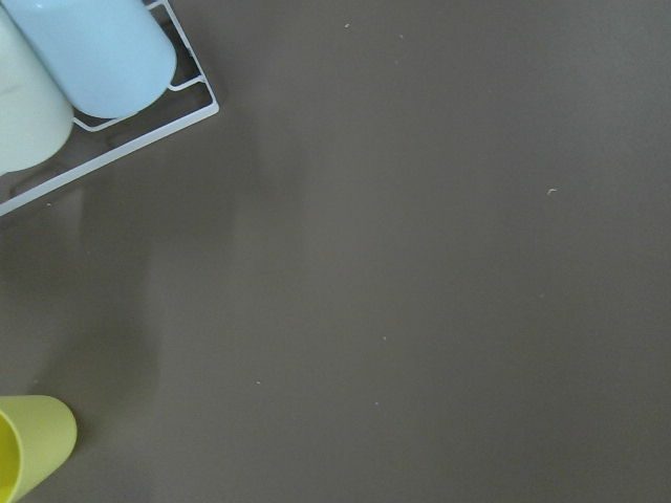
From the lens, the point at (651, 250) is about 38 centimeters away.
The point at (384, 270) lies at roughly 38 centimeters from the camera.
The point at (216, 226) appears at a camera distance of 39 centimeters.
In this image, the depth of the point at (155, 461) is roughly 36 centimeters.
